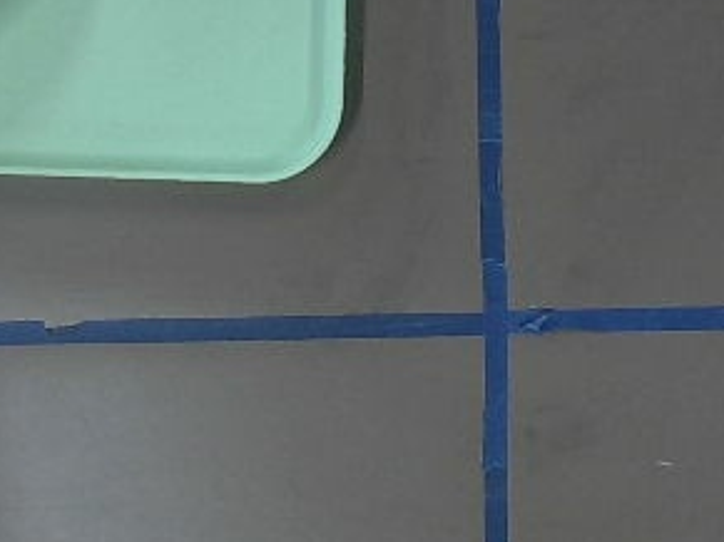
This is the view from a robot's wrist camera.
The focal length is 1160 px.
1. How far is point (580,309) to point (28,523)?
1. 253 millimetres
2. 371 millimetres
1
2. How far is point (60,222) to point (590,406)?
1. 127 millimetres
2. 236 millimetres
2
3. How far is point (643,364) to point (3,150)?
1. 282 millimetres
2. 432 millimetres
1
4. What distance is point (3,150) from the camera at?
1. 1041 millimetres
2. 490 millimetres
2
5. Report the depth value at point (643,364).
1. 487 millimetres
2. 277 millimetres
1
6. Could you estimate how far point (160,294) is from the camera?
1. 492 millimetres
2. 268 millimetres
3. 902 millimetres
4. 1655 millimetres
1
7. Can you tell how far point (580,309) is from the camera?
1. 487 millimetres
2. 307 millimetres
1
8. Find the distance between point (590,406) and the camera.
1. 320 millimetres
2. 210 millimetres
3. 488 millimetres
4. 744 millimetres
3
